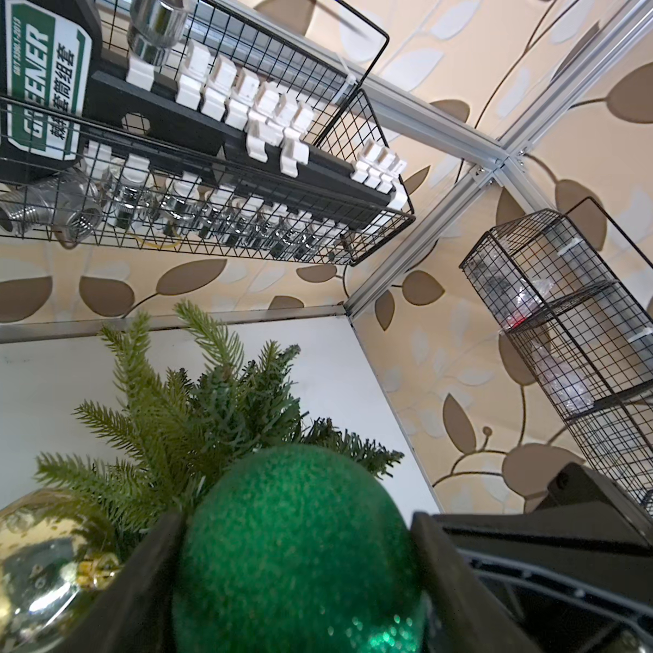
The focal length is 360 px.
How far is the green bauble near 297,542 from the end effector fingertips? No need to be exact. 3 cm
